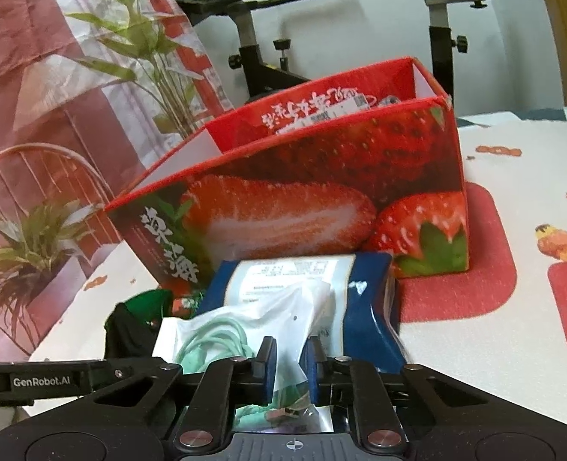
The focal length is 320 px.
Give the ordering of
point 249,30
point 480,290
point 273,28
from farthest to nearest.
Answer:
1. point 273,28
2. point 249,30
3. point 480,290

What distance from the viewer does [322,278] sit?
0.195m

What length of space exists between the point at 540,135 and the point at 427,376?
0.412 m

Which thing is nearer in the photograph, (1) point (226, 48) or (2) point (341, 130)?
(2) point (341, 130)

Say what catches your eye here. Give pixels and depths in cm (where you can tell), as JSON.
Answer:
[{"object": "open strawberry box", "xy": [306, 176], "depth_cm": 19.9}, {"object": "printed tablecloth", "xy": [563, 163]}, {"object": "exercise bike", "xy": [252, 61], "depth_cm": 93.6}]

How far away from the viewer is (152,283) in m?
0.398

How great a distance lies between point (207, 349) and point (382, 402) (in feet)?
0.460

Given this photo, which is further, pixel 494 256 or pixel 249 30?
pixel 249 30

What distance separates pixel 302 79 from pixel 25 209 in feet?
2.709

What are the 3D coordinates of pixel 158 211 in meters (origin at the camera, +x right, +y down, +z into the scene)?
(-0.106, -0.018, 0.259)

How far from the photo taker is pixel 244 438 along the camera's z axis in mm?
57

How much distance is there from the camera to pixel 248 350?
0.561ft

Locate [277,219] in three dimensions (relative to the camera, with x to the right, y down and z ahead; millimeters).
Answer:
(-4, -8, 227)

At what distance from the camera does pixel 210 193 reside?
0.230 metres

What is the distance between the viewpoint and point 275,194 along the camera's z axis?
214 mm

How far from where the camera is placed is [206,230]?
10.05 inches

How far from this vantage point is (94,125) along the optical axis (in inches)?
22.06

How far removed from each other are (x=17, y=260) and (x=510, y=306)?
64.6 cm
